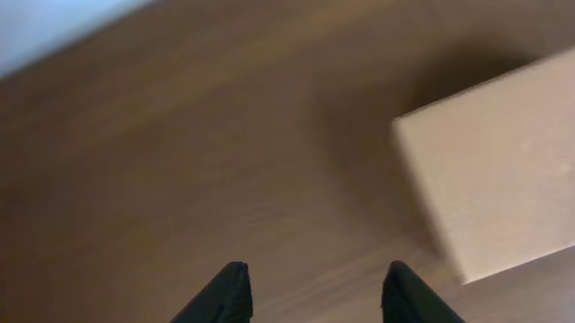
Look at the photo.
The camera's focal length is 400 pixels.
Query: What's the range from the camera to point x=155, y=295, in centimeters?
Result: 46.8 cm.
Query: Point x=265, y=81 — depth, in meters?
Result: 0.468 m.
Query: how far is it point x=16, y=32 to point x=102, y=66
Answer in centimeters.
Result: 9.8 cm.
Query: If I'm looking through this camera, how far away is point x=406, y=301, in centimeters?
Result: 7.2 cm.
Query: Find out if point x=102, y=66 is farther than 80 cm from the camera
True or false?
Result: False.
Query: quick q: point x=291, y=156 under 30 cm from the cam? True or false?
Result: False.
